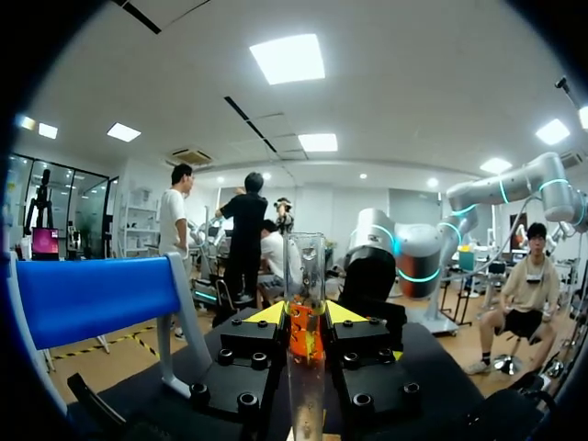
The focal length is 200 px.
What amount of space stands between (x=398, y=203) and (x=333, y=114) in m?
3.62

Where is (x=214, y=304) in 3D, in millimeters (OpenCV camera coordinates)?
(-1144, 959, 2195)

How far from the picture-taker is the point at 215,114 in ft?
6.98

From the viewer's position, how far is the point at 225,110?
2.07 meters

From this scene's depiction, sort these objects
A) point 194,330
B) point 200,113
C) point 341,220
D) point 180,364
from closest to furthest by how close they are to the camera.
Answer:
point 194,330
point 180,364
point 200,113
point 341,220

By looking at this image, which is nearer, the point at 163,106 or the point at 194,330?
the point at 194,330

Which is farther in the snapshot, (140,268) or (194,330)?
(194,330)

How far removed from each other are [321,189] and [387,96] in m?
3.65

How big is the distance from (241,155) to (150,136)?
6.376 feet

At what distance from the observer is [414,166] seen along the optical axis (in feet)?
11.03

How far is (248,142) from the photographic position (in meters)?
3.08

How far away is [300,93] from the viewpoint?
71.18 inches

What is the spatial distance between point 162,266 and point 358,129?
9.620 ft

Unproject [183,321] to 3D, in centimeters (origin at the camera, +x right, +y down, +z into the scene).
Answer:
(-15.3, 11.6, 19.4)

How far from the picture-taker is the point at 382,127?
7.706 feet

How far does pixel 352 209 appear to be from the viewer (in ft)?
16.68

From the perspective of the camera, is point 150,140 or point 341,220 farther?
point 341,220

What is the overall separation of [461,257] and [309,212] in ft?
12.93

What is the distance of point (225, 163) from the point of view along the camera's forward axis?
4075 millimetres

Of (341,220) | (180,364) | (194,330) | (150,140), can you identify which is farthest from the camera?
(341,220)

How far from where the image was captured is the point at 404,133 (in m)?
2.38

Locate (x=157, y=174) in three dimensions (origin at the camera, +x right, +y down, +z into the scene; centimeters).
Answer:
(-363.9, -139.5, 371.9)

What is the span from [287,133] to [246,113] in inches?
30.49
